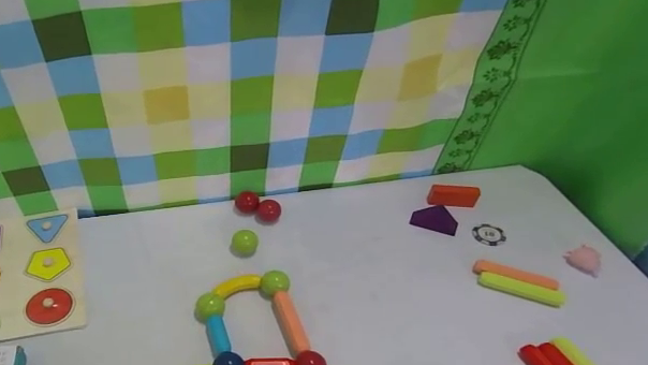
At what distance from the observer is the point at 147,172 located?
0.67m

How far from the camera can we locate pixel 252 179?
2.392 ft

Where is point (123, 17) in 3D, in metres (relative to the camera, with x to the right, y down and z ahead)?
(-0.206, -0.193, 0.508)

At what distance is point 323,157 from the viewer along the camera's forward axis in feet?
2.43

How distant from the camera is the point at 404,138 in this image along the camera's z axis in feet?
2.50

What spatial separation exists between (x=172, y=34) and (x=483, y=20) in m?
0.35

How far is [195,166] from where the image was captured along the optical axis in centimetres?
68.2

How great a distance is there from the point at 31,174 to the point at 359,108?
440 mm

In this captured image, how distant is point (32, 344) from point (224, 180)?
352 millimetres

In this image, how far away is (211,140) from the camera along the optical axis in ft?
2.15

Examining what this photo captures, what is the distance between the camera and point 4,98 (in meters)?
0.52

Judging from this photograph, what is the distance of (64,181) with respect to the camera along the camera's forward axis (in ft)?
2.11

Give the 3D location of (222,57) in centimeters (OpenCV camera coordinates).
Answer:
(-11.4, -15.6, 57.5)

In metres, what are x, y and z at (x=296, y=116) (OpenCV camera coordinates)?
(-0.036, -0.093, 0.664)

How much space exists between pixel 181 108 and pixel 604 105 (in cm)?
52.1

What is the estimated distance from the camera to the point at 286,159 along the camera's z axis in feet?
2.37

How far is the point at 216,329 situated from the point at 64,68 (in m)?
0.37

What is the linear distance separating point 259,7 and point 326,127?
0.673ft
